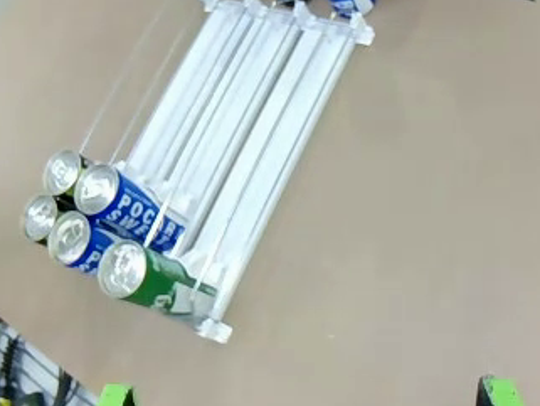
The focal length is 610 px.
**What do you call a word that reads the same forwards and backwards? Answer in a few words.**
A palindrome

**Pixel <58, 16> and the rack near <239, 120>: which is further from the camera?**
pixel <58, 16>

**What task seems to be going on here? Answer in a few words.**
Handling drinks in a dispenser rack

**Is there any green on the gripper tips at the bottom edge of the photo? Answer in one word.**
Yes

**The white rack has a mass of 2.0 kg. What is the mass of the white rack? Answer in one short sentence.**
The white rack has a mass of 2.0 kg.

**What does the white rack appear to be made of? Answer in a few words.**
White or clear plastic

